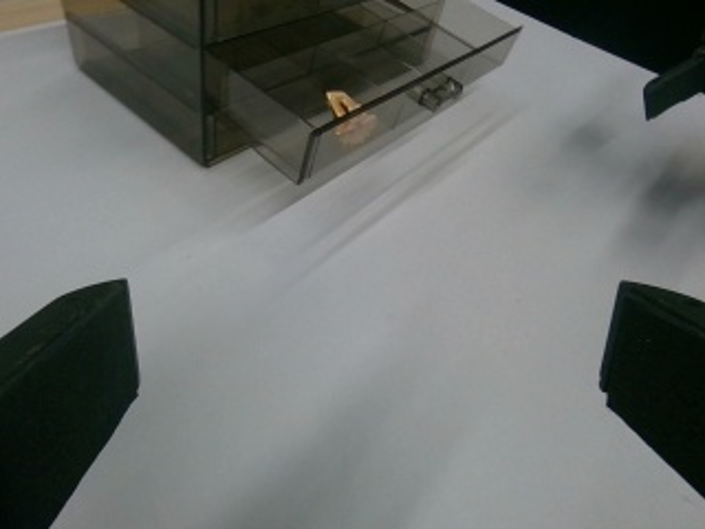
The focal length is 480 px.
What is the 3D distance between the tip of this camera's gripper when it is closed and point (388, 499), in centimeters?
10.5

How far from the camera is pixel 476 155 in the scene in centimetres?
33.9

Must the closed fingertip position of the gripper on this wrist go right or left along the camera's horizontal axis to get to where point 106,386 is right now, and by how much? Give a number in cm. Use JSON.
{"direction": "left", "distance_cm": 4.3}

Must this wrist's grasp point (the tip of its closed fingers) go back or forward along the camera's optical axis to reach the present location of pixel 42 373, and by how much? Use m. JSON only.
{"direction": "back", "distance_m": 0.053}

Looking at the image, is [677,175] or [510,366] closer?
[510,366]

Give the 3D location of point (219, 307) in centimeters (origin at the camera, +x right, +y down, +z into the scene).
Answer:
(-6.1, 2.0, 21.6)

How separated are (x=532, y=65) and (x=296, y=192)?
30.4 centimetres

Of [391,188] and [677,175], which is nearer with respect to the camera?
[391,188]

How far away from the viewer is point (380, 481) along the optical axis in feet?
0.602

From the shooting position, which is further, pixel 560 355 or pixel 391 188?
pixel 391 188

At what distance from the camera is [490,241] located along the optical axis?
11.22 inches

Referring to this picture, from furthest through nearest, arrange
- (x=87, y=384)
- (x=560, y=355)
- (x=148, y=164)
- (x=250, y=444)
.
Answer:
(x=148, y=164)
(x=560, y=355)
(x=250, y=444)
(x=87, y=384)

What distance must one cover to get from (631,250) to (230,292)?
9.74 inches

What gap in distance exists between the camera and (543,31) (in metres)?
0.512

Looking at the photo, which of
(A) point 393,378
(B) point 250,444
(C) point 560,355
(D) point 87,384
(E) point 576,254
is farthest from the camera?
(E) point 576,254

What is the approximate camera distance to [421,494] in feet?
0.603

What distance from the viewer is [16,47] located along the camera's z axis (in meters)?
0.307

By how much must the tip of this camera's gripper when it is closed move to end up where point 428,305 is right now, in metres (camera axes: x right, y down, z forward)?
(0.035, 0.013, 0.130)

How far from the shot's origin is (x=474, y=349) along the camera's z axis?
233 mm

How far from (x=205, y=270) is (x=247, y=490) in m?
0.103

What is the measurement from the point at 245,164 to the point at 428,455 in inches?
7.37

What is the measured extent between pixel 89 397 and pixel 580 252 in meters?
0.288

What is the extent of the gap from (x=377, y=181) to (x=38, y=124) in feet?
0.662

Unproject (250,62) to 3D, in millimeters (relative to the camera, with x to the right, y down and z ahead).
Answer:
(-53, -104, 244)

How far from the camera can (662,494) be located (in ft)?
0.675

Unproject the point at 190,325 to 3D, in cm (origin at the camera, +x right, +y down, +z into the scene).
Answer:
(-7.2, 2.7, 20.7)

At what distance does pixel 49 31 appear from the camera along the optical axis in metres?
0.327
